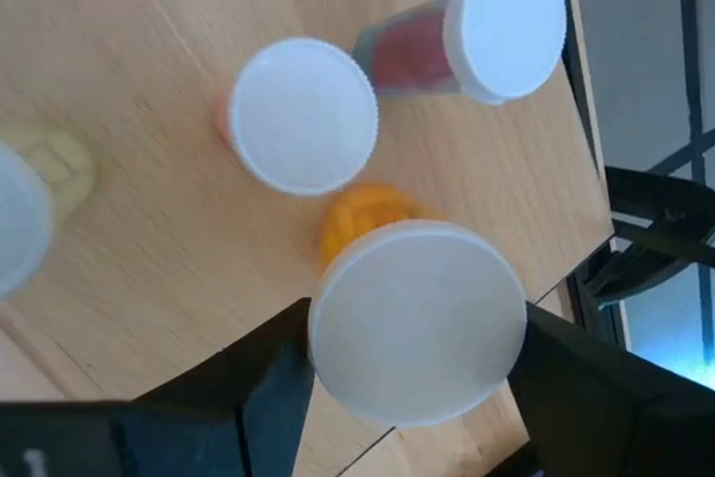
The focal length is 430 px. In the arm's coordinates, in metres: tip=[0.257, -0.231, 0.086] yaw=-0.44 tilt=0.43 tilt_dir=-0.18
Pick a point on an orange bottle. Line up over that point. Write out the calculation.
Orange bottle: pixel (413, 327)
Going straight down, the gripper lands at: (410, 315)
Gap right in the image ≈ -0.011 m
Gap up in the image ≈ 0.007 m (measured parallel to the ground, though from here the point appears below the landing spot)
Image right, in the arm's axes = (cos(yaw), sin(yaw)) = (cos(-0.44), sin(-0.44)) = (0.905, -0.426)
Image up, in the arm's axes = (-sin(yaw), cos(yaw)) = (0.426, 0.905)
Move = gap right * image right + gap up * image up = -0.011 * (0.905, -0.426) + 0.007 * (0.426, 0.905) = (-0.007, 0.011) m
New position = tip + move = (0.257, -0.231) + (-0.007, 0.011) = (0.250, -0.220) m
Length of the move = sqrt((-0.007)^2 + 0.011^2) = 0.013 m
Lined up before moving (within 0.02 m)? 0.013 < 0.02, so yes
